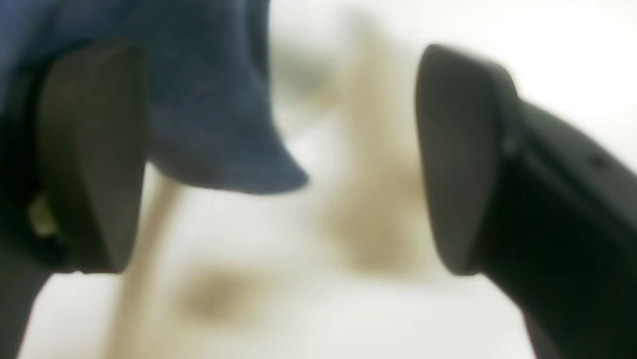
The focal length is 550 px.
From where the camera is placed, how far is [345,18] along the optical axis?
0.477 feet

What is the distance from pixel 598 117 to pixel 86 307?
0.165m

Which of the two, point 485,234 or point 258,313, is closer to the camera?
point 485,234

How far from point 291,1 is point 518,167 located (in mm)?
87

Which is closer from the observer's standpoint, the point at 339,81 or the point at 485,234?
the point at 485,234

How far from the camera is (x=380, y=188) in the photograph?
0.158 m

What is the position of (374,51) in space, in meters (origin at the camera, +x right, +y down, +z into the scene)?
(0.015, -0.035, 0.147)

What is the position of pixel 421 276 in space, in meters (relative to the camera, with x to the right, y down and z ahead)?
(0.029, 0.027, 0.165)

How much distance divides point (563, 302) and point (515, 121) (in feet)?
0.082

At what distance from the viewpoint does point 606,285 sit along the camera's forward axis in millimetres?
70

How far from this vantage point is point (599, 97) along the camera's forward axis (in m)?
0.145

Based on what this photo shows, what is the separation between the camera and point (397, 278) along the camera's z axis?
0.166 meters

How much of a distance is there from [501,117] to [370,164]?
7.5 centimetres

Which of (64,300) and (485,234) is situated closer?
(485,234)

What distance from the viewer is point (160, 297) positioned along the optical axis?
0.178 m

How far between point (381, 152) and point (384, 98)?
0.050 feet

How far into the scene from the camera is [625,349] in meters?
0.069

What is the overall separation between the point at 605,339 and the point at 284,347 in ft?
0.392

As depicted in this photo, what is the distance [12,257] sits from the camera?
8.0cm

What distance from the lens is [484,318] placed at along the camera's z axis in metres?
0.167

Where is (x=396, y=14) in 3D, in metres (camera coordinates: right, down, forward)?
(0.021, -0.044, 0.144)
